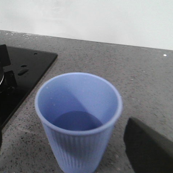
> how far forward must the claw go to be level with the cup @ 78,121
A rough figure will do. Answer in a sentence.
In the gripper's forward direction, the gap from the tips to the cup @ 78,121 measures 10 cm.
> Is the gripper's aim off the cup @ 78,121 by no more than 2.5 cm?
no
